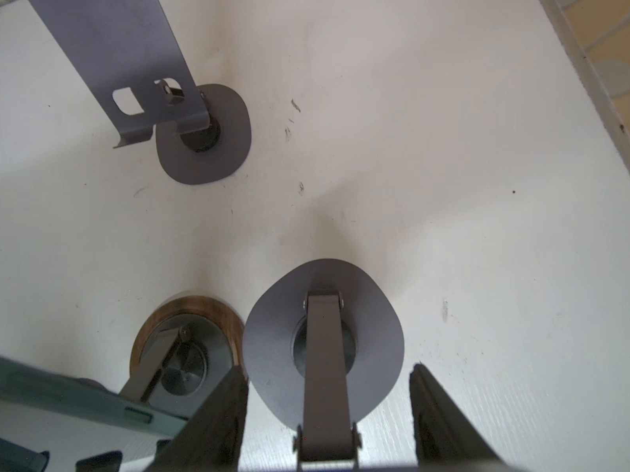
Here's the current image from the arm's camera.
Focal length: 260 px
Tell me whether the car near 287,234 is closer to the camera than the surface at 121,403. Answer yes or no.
car not found

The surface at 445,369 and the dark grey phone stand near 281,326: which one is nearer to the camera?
the dark grey phone stand near 281,326

